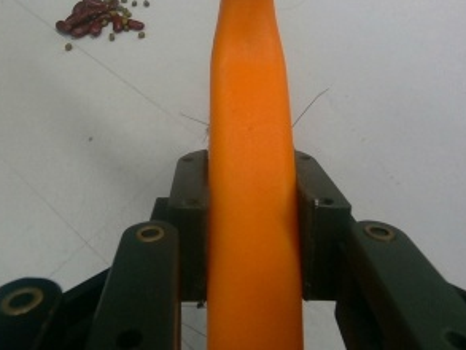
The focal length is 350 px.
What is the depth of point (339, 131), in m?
0.232
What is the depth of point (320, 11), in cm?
29.2
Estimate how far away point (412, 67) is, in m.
0.264
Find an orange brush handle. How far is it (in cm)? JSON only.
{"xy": [253, 244], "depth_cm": 8.2}
